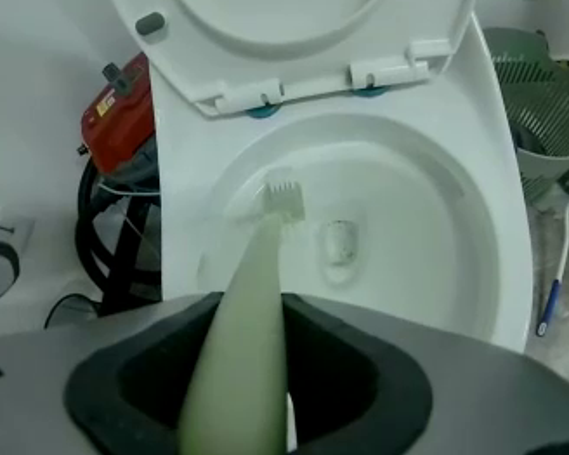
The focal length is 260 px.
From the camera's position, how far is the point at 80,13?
1.502 feet

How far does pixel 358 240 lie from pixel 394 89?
0.273m

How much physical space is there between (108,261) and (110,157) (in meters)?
0.340

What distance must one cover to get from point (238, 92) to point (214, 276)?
23.8cm

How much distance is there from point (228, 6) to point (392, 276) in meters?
0.399

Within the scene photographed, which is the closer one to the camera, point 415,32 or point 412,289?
point 415,32

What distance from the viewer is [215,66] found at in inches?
10.35

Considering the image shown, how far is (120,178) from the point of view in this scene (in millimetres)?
479

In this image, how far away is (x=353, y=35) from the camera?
226mm

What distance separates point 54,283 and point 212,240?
527mm

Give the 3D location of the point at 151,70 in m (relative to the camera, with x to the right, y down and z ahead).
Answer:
(-0.168, -0.195, 0.266)

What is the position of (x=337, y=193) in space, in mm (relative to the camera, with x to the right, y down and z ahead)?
(85, -53, 417)

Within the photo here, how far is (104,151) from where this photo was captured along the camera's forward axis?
43.9 centimetres

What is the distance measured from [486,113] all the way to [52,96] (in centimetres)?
91.0

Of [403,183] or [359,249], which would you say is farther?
[359,249]

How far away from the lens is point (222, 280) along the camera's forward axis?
0.344 metres

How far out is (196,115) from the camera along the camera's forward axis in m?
0.334

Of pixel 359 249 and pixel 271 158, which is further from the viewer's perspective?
pixel 359 249

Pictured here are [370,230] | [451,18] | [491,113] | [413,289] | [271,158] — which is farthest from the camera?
[370,230]

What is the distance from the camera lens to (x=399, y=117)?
0.274 m

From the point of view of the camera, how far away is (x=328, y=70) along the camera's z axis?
269mm

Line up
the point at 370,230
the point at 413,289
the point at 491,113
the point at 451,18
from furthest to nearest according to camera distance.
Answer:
the point at 370,230, the point at 413,289, the point at 491,113, the point at 451,18

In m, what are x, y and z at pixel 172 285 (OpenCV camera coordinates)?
(-0.123, 0.068, 0.281)
